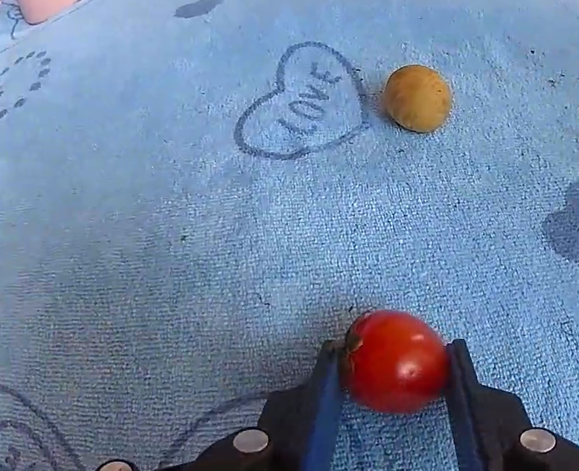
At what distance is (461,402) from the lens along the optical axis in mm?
89

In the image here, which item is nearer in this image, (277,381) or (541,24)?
(277,381)

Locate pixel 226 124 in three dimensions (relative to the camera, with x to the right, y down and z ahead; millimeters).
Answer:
(-29, -48, 196)

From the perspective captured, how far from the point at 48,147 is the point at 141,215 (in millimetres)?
79

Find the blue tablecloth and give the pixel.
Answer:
[101, 230]

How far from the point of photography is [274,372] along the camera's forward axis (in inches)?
5.04

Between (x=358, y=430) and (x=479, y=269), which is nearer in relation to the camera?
(x=358, y=430)

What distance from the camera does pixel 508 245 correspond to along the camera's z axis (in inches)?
5.57

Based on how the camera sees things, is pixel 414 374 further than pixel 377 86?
No

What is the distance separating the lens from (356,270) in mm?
145

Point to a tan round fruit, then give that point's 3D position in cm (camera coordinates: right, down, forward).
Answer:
(417, 98), at (4.8, -5.3, 16.6)

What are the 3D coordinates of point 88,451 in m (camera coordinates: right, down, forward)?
(-0.065, 0.064, 0.120)

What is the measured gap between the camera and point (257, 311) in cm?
14.0

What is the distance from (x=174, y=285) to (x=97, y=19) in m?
0.236

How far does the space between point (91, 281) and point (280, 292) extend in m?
0.071

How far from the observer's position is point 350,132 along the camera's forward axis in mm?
183

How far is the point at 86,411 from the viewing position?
128 millimetres

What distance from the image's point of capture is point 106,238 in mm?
167

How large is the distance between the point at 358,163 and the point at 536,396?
0.345 ft
